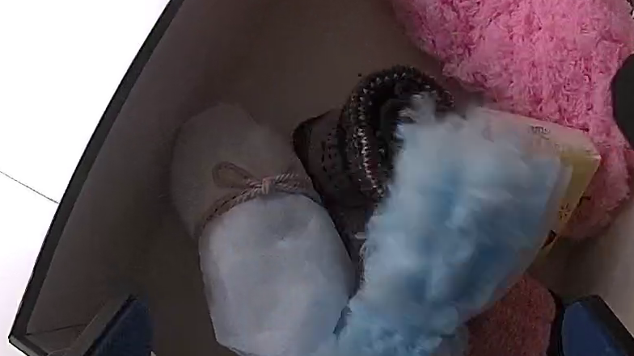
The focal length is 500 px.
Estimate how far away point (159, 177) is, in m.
0.20
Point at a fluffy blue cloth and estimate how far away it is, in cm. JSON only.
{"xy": [432, 274], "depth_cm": 13.3}
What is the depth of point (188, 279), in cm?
21.9
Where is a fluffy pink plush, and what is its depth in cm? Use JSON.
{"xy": [513, 7], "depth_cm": 19.5}
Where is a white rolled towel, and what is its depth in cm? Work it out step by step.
Position in the image: (262, 240)
Endpoints: (201, 276), (327, 211)
Size in the image = sqrt((327 - 201)^2 + (276 - 211)^2) = 142 px
Actual size: about 5.0 cm
Depth = focal length * actual size / size in the image = 500 * 5.0 / 142 = 17.6 cm
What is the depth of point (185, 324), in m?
0.21
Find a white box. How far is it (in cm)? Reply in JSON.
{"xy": [231, 7], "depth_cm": 19.9}
